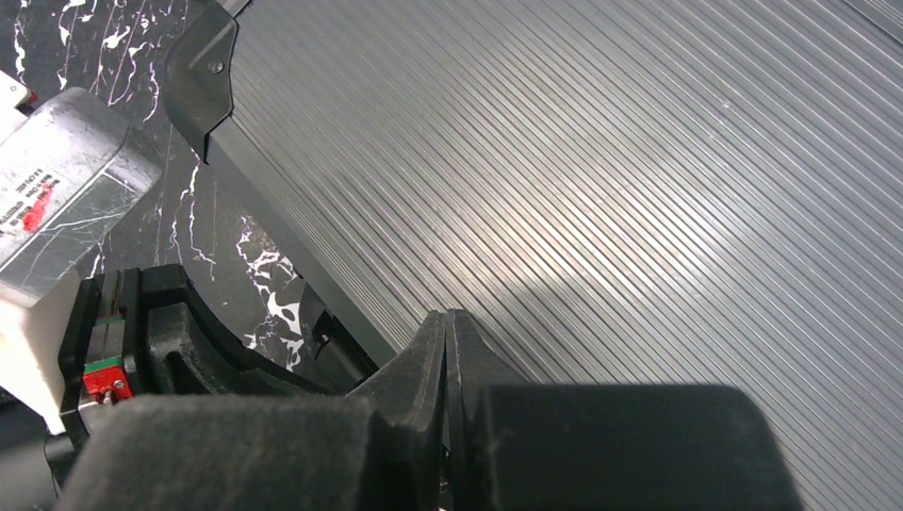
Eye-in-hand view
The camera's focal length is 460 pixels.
<question>Under 20 cm from my fingertips to the ribbed lid located at (639, 213)? Write 1 for yes and 0 for no.</question>
<answer>1</answer>
